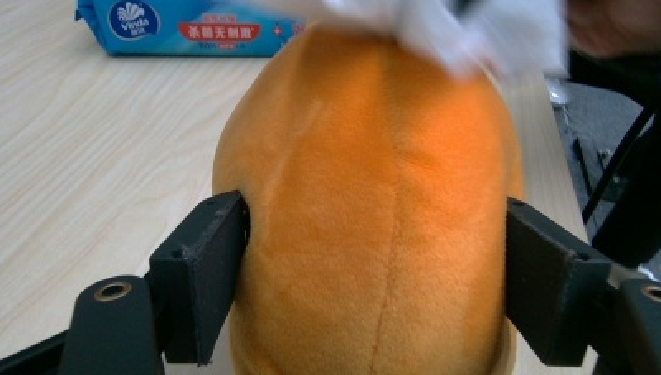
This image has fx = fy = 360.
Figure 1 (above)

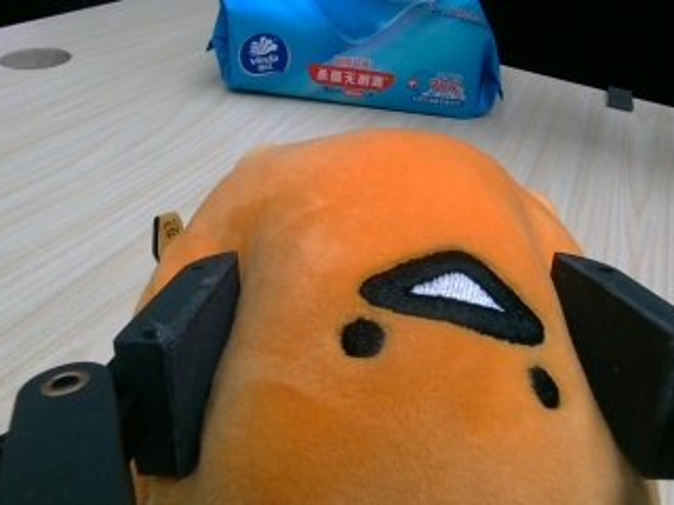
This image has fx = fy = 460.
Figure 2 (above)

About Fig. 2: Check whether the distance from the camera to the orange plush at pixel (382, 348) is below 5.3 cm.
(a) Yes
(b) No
b
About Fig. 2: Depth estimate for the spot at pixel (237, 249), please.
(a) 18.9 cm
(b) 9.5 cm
b
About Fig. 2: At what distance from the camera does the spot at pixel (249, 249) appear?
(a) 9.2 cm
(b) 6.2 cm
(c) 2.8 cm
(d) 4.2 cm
a
